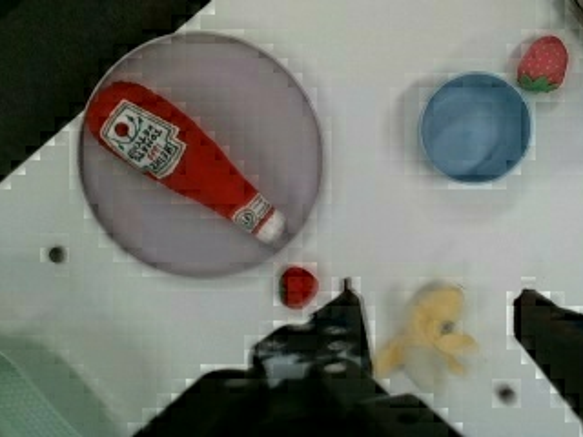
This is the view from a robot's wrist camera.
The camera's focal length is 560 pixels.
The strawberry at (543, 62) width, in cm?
4.7
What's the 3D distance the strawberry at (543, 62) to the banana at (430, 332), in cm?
29.9
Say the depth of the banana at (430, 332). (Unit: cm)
59.5
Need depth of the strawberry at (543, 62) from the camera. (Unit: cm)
56.4
